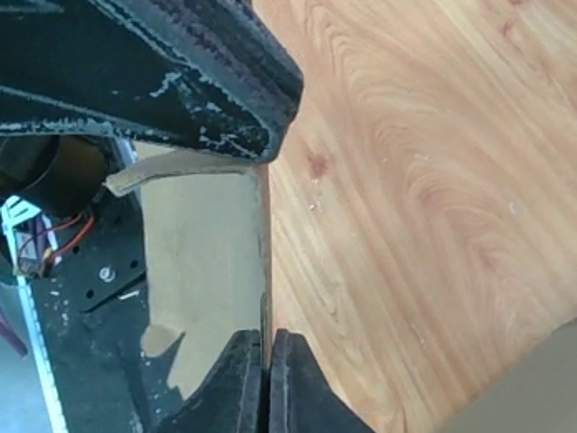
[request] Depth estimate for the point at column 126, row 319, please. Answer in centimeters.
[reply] ~48.2cm
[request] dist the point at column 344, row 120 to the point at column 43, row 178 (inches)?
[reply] ~8.0in
